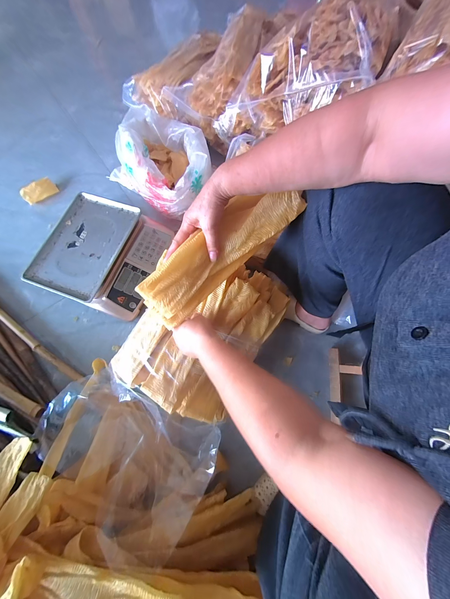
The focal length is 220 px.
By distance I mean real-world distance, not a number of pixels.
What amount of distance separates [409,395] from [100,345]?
29.06 inches

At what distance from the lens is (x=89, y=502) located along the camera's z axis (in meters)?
0.458

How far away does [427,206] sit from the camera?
0.299 m

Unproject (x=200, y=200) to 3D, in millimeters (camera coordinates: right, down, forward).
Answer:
(-39, -159, 351)

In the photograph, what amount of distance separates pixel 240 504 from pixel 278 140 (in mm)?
695

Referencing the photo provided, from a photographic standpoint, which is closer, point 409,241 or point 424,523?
point 424,523

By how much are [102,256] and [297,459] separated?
2.269ft

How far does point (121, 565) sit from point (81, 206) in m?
0.895

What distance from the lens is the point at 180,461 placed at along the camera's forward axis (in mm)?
535

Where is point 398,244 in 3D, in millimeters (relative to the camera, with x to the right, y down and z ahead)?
(250, -80, 314)

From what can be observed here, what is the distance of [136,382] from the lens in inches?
18.20

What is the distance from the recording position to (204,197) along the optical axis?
13.61 inches

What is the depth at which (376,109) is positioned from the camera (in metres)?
0.227

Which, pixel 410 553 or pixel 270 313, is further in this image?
pixel 270 313

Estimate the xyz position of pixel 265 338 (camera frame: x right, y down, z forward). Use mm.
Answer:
(100, 96, 543)

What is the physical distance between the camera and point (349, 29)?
49.7 centimetres

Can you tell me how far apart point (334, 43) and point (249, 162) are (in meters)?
0.534

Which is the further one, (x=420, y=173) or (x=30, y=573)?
(x=30, y=573)

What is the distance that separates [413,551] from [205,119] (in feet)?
3.220

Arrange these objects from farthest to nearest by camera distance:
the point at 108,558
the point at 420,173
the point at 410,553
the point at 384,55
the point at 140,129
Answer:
the point at 140,129, the point at 384,55, the point at 108,558, the point at 420,173, the point at 410,553

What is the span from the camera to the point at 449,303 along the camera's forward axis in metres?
0.182

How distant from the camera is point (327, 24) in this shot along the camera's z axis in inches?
20.08

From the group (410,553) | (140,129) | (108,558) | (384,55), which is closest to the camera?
(410,553)
